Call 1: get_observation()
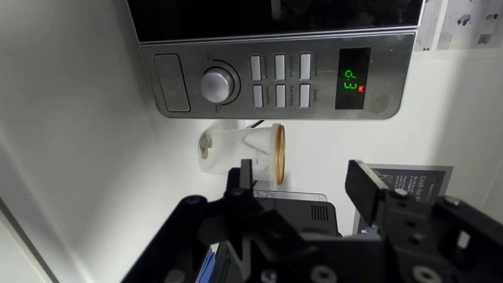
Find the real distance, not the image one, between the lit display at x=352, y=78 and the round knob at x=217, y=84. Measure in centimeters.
11.9 centimeters
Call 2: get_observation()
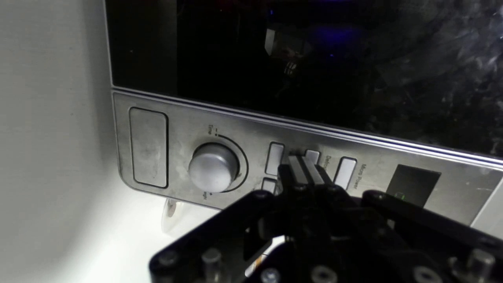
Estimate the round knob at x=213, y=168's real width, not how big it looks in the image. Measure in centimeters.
3.1 centimeters
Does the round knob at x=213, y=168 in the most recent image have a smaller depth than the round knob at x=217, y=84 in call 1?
Yes
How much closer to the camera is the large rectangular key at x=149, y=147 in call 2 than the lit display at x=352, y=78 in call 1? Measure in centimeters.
3.6 centimeters
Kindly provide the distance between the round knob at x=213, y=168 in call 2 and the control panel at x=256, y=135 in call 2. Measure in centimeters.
3.5 centimeters
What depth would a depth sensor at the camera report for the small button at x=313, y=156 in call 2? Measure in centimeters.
17.6 centimeters
